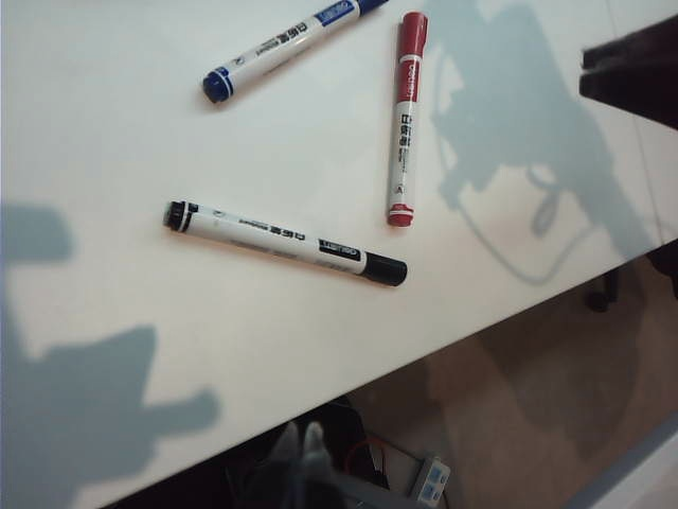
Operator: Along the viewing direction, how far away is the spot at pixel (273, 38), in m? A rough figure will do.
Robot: 0.27 m
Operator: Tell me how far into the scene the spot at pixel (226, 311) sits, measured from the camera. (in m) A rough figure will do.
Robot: 0.26 m
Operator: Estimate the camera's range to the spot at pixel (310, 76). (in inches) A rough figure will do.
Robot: 12 in
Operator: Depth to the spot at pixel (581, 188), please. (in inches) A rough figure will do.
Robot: 17 in
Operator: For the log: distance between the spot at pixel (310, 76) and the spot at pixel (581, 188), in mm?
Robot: 262 mm
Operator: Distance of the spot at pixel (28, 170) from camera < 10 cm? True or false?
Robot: false
